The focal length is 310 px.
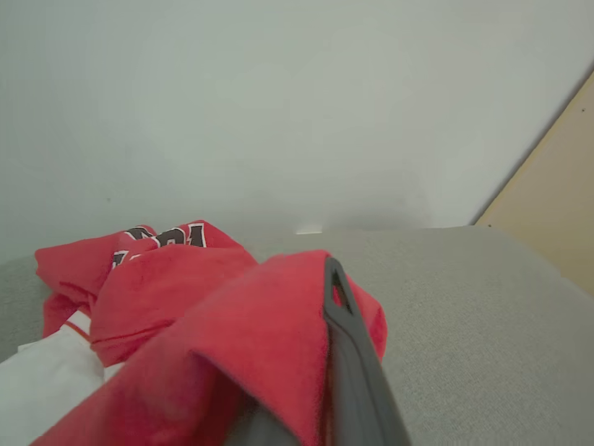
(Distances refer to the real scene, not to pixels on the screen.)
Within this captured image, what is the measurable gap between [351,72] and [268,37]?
15.4 centimetres

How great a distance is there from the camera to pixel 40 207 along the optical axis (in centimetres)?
48.1

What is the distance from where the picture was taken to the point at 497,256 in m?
0.499

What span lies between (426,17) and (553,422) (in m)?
0.615

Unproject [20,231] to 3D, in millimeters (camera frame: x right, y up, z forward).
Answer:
(-432, -14, 490)

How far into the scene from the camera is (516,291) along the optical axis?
419 mm

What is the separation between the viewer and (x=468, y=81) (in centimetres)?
63.3

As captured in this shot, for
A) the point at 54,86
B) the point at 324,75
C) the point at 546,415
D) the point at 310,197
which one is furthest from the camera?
the point at 310,197

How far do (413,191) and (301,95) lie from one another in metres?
0.413

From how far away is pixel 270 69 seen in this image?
0.488 meters

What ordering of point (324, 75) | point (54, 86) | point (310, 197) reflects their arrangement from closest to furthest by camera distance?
point (54, 86), point (324, 75), point (310, 197)

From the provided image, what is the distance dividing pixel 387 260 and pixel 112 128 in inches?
17.21

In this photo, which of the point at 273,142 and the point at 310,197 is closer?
the point at 273,142

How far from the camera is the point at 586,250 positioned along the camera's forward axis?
0.667 meters

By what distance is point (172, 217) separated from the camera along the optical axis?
57.7 cm

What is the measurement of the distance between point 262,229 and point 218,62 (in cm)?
32.7

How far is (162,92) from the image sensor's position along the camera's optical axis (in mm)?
454

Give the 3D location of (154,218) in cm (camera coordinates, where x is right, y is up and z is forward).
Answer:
(-25.5, 0.7, 56.4)

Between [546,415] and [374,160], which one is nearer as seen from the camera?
[546,415]

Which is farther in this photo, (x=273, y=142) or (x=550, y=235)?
(x=550, y=235)

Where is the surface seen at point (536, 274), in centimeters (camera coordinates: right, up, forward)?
(41.1, -8.6, 47.4)

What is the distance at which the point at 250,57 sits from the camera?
0.468m

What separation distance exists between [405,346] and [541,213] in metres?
0.721
